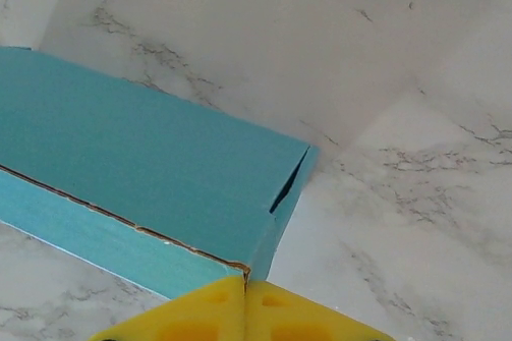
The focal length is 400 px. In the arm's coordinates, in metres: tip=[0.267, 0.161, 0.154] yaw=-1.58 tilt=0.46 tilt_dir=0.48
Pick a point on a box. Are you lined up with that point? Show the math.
Box: pixel (166, 190)
Where the gripper would land: (302, 201)
Gap right in the picture ≈ -0.028 m
Gap up in the picture ≈ 0.023 m
Picture right, in the arm's axes = (cos(yaw), sin(yaw)) = (cos(-1.58), sin(-1.58)) = (-0.009, -1.000)
Picture up, in the arm's axes = (-sin(yaw), cos(yaw)) = (1.000, -0.009)
Move = gap right × picture right + gap up × picture up = -0.028 × (-0.009, -1.000) + 0.023 × (1.000, -0.009) = (0.023, 0.028) m
New position = tip + move = (0.267, 0.161) + (0.023, 0.028) = (0.290, 0.189) m
Length of the move = √(0.023² + 0.028²) = 0.036 m
Lined up (within 0.02 m)? 0.036 ≥ 0.02, so no
